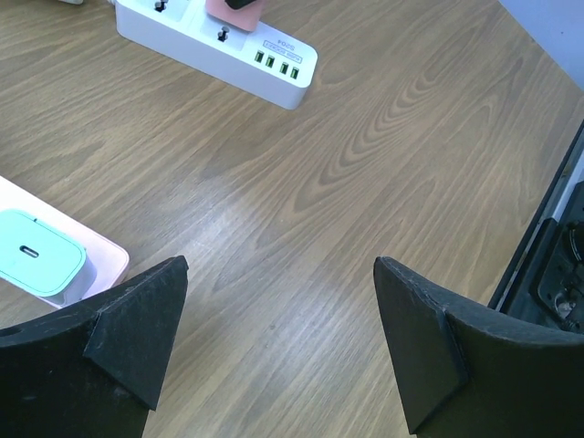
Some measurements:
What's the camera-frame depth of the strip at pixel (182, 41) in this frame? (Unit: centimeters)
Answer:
Estimated at 27 centimeters.
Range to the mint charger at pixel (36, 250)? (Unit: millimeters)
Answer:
155 millimeters or so.
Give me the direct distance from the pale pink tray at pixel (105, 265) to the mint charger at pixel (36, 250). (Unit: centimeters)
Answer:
5 centimeters or so.
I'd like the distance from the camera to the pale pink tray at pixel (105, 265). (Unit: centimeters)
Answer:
Maybe 20 centimeters.
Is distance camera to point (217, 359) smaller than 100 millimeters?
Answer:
Nope.
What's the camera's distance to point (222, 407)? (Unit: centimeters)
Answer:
That's 22 centimeters.
